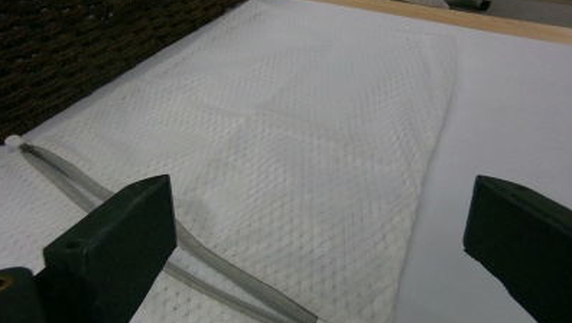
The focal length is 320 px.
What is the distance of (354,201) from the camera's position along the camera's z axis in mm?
195

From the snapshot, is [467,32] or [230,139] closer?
[230,139]

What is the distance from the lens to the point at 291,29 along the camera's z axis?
0.37m

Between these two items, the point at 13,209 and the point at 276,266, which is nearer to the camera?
the point at 276,266

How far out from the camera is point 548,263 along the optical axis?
6.7 cm

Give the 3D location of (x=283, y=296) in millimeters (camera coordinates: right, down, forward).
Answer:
(-1, 68, 157)

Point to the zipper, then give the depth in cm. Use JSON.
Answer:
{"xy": [204, 253], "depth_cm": 17.7}

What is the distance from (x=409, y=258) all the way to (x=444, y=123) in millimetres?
124

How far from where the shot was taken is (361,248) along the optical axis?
0.17 metres

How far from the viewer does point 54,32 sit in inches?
10.02

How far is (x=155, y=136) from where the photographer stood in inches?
9.76

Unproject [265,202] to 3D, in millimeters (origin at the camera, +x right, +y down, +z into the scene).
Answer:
(-13, 26, 198)

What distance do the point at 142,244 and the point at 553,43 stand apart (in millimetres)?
417

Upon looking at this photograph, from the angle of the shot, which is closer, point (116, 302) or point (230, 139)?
point (116, 302)

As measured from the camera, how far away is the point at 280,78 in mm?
296

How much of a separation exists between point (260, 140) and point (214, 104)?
64mm

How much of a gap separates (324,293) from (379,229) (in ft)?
0.16

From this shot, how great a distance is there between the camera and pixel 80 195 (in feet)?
0.69
